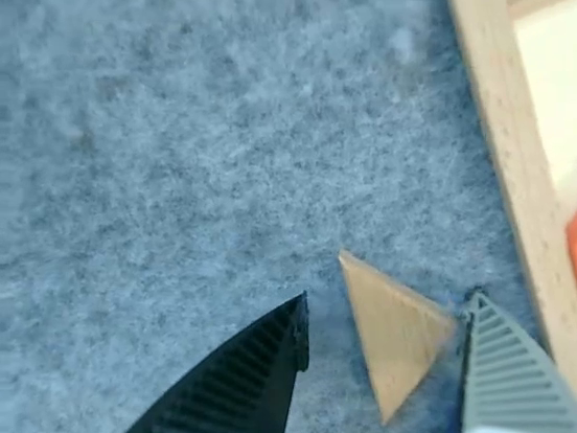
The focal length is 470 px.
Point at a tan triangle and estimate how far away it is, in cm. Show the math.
Pixel: (405, 327)
Edges: (360, 337), (446, 315)
Span in pixels = sqrt((446 - 360)^2 + (337 - 315)^2) = 89 px
Actual span ≈ 2.2 cm
Depth = focal length * actual span / span in pixels = 470 * 2.2 / 89 = 11.6 cm
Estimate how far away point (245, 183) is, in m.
0.112
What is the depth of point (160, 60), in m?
0.105
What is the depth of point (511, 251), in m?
0.111
